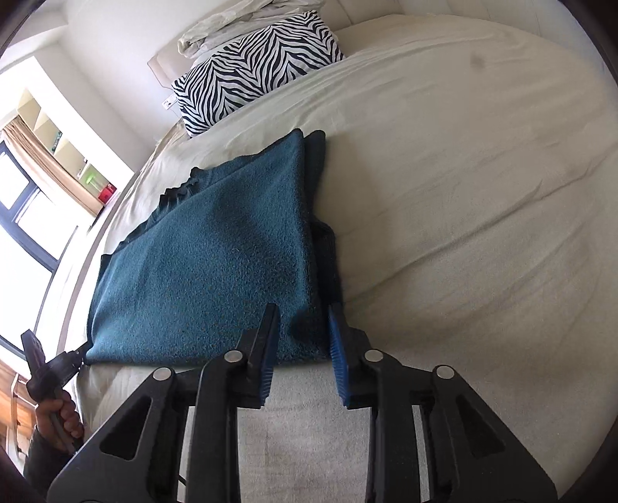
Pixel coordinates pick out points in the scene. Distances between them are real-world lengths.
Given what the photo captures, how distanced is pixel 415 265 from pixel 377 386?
89 mm

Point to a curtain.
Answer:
[49, 165]

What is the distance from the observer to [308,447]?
0.10 metres

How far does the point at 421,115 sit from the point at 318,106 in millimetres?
186

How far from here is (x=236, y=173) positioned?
27.7cm

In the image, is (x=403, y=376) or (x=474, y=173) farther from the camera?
(x=474, y=173)

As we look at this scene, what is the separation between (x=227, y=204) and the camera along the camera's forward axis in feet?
0.81

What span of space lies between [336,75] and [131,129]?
228.0 cm

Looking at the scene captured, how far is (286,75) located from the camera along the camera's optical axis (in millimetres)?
578

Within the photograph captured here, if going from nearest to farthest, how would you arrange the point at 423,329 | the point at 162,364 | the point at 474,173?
the point at 423,329, the point at 474,173, the point at 162,364

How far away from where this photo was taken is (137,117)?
1.58m

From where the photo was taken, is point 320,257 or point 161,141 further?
point 161,141

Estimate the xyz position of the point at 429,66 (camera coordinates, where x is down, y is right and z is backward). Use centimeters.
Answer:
(-30.0, 20.9, -26.8)

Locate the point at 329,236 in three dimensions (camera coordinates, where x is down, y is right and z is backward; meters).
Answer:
(-0.008, 0.019, -0.171)

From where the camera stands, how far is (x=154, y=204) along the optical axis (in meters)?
0.46

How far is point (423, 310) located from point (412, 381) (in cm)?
6.1

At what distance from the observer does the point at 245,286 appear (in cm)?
17.6

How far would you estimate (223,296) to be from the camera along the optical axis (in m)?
0.18
